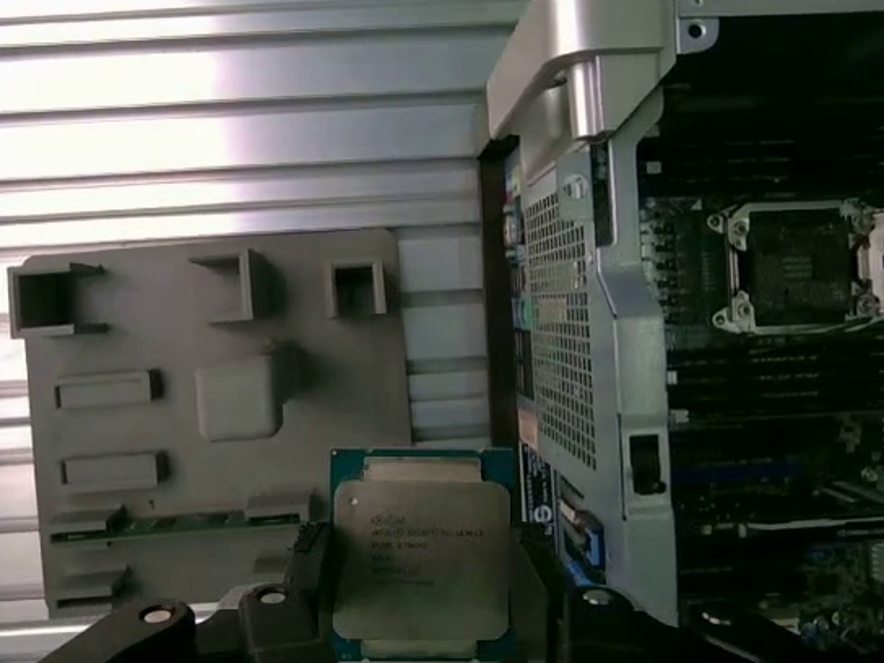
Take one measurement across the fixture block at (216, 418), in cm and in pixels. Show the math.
Real span ≈ 21.8 cm
Edge pixels: (33, 437), (408, 400)
Apparent span = √((408 - 33)² + (437 - 400)²) = 377 px
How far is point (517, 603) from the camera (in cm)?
14.0
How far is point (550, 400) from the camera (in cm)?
29.8
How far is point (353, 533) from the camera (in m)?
0.15
